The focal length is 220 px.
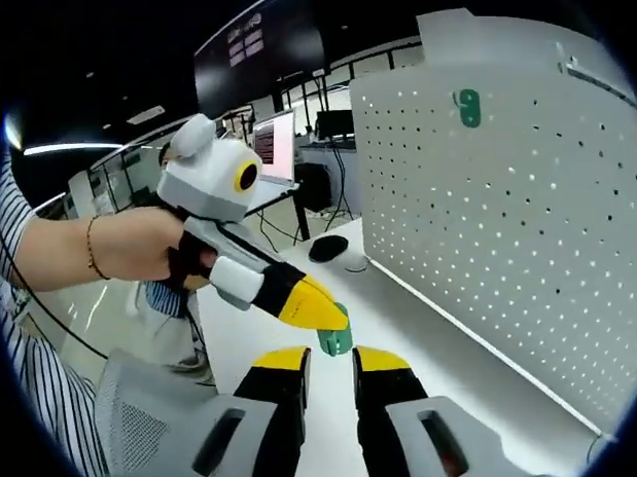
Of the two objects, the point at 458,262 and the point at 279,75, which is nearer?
the point at 458,262

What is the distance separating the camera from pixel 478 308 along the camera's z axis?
24.1 centimetres

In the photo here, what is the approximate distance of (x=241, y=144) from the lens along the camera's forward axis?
14.4 cm

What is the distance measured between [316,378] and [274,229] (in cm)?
223.7

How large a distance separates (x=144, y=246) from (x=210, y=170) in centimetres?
7.9

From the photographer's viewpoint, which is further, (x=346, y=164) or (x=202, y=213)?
(x=346, y=164)

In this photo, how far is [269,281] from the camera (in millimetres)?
129

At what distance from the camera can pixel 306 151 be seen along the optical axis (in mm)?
2737

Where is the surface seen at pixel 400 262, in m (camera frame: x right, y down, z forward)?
(0.151, 0.044, 0.378)

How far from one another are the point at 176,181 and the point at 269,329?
0.987ft

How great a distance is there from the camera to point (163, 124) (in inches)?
155.67

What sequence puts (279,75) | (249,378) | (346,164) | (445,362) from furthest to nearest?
(346,164) → (279,75) → (445,362) → (249,378)

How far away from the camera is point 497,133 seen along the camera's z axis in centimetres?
14.6

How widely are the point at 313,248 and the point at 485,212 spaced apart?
1.283 feet

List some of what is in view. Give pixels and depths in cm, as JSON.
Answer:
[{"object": "black mouse", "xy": [327, 248], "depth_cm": 52.1}, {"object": "white perforated mounting plate", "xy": [500, 198], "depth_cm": 17.3}]

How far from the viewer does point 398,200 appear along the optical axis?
32.8cm

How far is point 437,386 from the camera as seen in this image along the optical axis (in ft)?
0.693

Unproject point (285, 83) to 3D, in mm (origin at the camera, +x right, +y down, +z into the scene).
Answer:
(-90, -402, 455)
